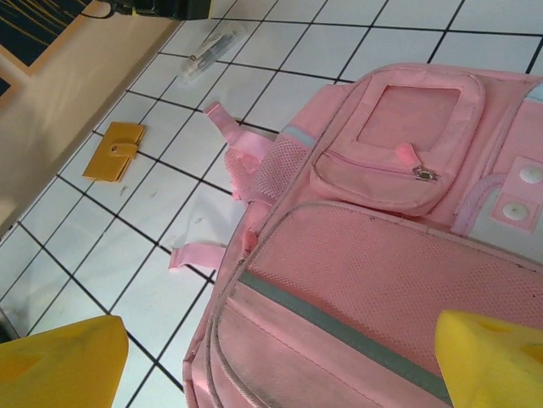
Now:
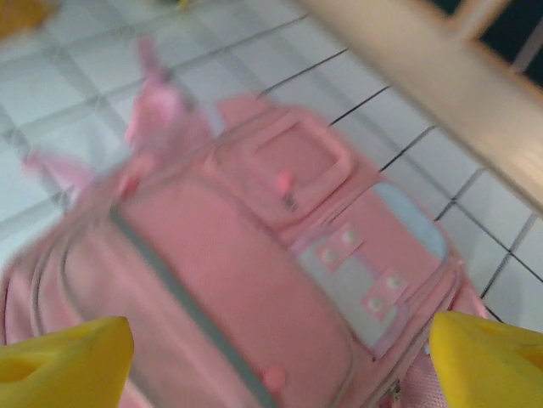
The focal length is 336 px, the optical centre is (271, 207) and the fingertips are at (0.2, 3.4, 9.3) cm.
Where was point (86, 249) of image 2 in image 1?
[234, 322]
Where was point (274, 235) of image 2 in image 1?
[426, 221]
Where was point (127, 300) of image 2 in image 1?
[290, 360]
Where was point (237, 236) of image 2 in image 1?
[381, 242]
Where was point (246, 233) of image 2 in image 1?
[390, 234]
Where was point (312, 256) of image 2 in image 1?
[491, 223]
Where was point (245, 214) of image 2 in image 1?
[379, 214]
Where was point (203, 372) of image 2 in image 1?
out of view
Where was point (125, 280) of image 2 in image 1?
[280, 339]
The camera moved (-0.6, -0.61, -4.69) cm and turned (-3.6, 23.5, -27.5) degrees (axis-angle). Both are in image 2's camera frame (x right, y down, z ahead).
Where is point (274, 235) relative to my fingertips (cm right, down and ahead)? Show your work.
In image 1: (426, 221)
Lens distortion: small
With the camera's turn undone = (426, 221) rotated by (3.6, -23.5, 27.5) degrees = (266, 233)
Parallax in x = 266 - 274 = -8 px, too small to triangulate
Depth ≈ 30.3 cm
Right of the camera = (x - centre x) × depth / focal length = (274 - 271) × 30.3 / 336 = 0.3 cm
Down from the camera = (y - centre y) × depth / focal length = (235 - 207) × 30.3 / 336 = 2.5 cm
Offset = (right, down, depth) - fingertips = (0.3, 2.5, 30.3) - (0.2, 3.4, 9.3) = (0.1, -0.9, 21.0) cm
If I closed now, would that point be between the fingertips? no
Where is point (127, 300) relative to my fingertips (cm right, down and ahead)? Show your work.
In image 1: (290, 360)
Lens distortion: small
With the camera's turn undone = (290, 360) rotated by (3.6, -23.5, 27.5) degrees = (77, 307)
Parallax in x = 77 - 127 = -50 px
Pixels from centre = 77 - 271 = -194 px
Depth = (focal length × move right - pixels from centre × move ahead) / parallax = (336 × (-0.6) - (-194) × (-4.69)) / (-50) = (-201.6 - 909.86) / (-50) = -1111.46 / (-50) = 22.2 cm
Right of the camera = (x - centre x) × depth / focal length = (127 - 271) × 22.2 / 336 = -9.5 cm
Down from the camera = (y - centre y) × depth / focal length = (300 - 207) × 22.2 / 336 = 6.1 cm
Offset = (right, down, depth) - fingertips = (-9.5, 6.1, 22.2) - (0.2, 3.4, 9.3) = (-9.7, 2.7, 12.9) cm
If I closed now, would that point be between the fingertips? no
